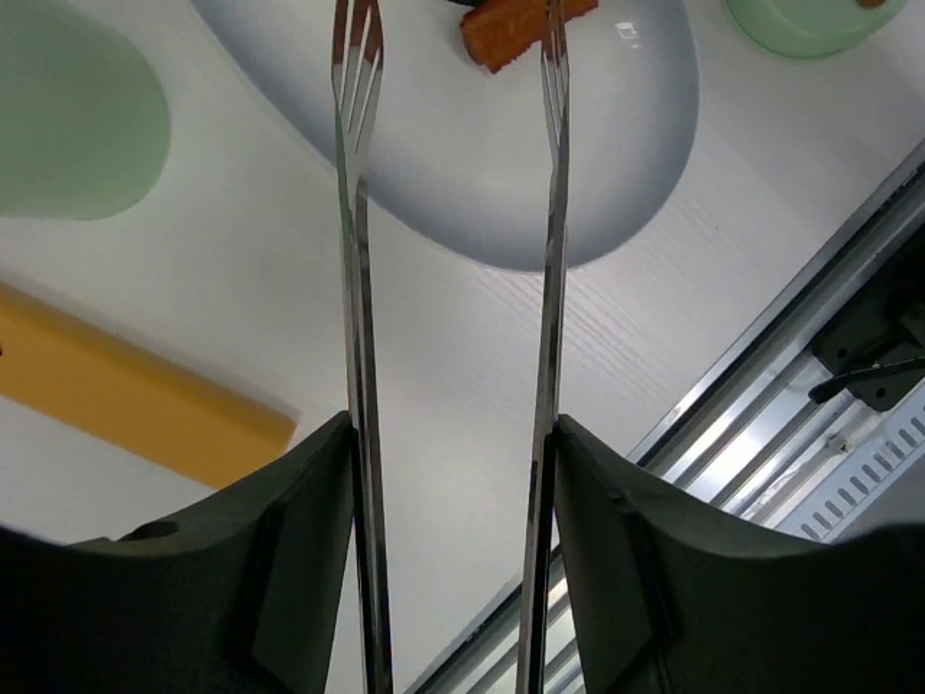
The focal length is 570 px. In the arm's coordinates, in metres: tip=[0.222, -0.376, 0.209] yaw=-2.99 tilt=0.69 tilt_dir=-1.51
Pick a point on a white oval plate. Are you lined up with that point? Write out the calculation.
White oval plate: at (460, 166)
Going straight down, the gripper lands at: (435, 326)
Gap right in the picture ≈ 0.013 m
Gap up in the picture ≈ 0.091 m
Picture right, in the arm's axes = (cos(yaw), sin(yaw)) = (cos(-2.99), sin(-2.99)) = (-0.989, -0.151)
Picture up, in the arm's axes = (-sin(yaw), cos(yaw)) = (0.151, -0.989)
Move = gap right · picture right + gap up · picture up = 0.013 · (-0.989, -0.151) + 0.091 · (0.151, -0.989) = (0.001, -0.092) m
Target = tip + move = (0.222, -0.376) + (0.001, -0.092) = (0.223, -0.468) m
Length of the move = √(0.001² + (-0.092)²) = 0.092 m
Lined up (within 0.02 m)? 0.092 ≥ 0.02, so no
